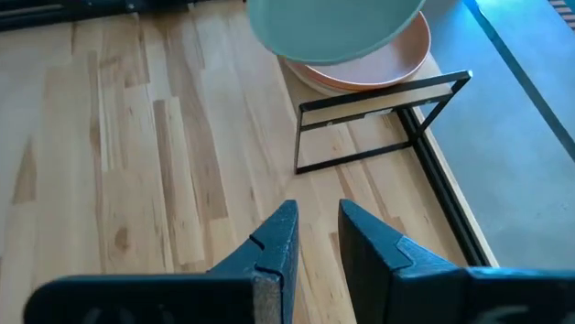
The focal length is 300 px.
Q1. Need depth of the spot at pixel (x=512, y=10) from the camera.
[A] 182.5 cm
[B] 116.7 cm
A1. [A] 182.5 cm

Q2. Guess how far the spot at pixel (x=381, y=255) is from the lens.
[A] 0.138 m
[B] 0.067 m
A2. [B] 0.067 m

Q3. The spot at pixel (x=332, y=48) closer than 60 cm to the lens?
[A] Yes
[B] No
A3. [A] Yes

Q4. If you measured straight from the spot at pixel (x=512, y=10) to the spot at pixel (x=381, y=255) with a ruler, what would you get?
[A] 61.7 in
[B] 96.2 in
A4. [B] 96.2 in

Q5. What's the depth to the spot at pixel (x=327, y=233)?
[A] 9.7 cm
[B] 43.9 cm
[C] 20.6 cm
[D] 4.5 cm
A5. [B] 43.9 cm

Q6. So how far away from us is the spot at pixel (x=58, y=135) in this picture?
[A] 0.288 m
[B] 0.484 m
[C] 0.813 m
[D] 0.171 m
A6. [B] 0.484 m

